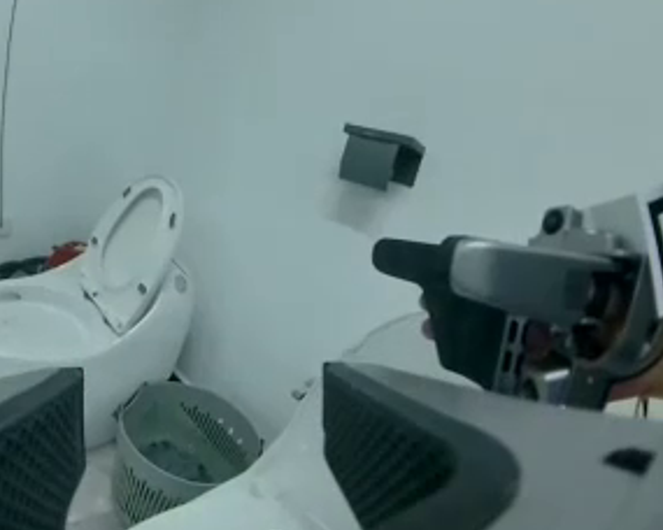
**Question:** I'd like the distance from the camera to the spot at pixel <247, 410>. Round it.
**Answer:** It's roughly 1.12 meters from the lens.

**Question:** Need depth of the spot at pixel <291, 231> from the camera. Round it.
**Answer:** Its depth is about 1.04 meters.

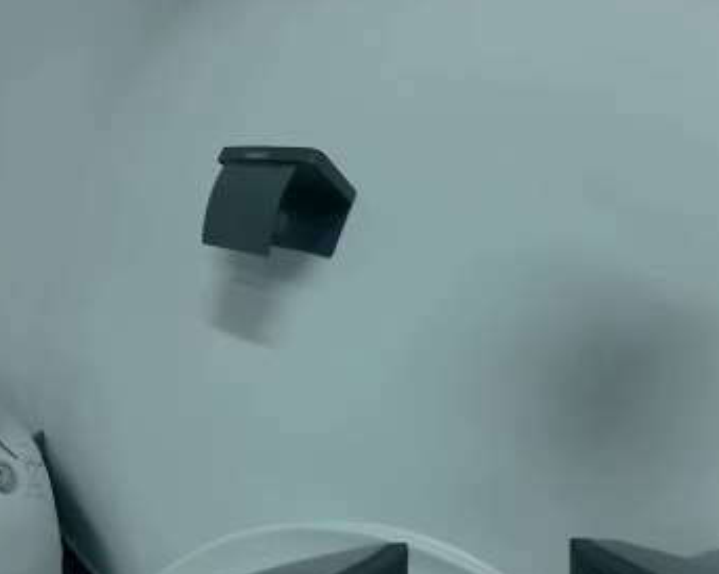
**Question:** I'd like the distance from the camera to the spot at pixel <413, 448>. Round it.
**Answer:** It's roughly 0.37 meters from the lens.

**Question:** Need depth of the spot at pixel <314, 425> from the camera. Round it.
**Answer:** Its depth is about 0.44 meters.

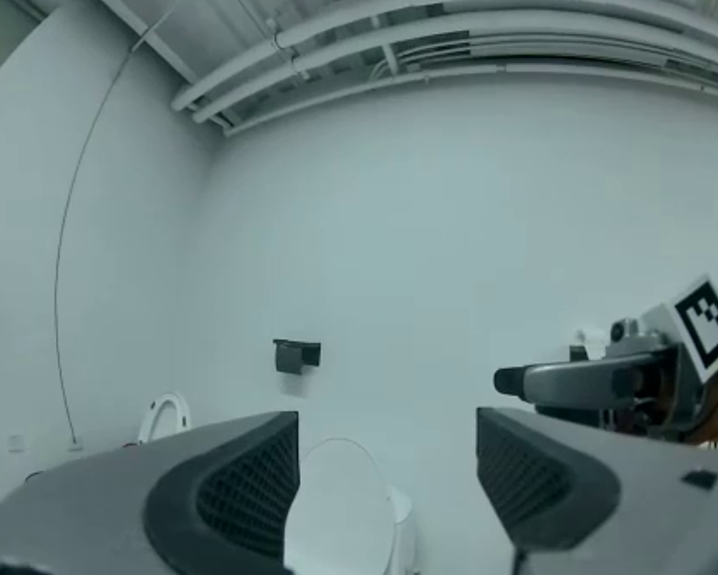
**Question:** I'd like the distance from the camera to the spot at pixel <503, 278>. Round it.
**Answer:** It's roughly 0.86 meters from the lens.

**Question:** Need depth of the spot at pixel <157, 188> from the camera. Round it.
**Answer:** Its depth is about 1.43 meters.

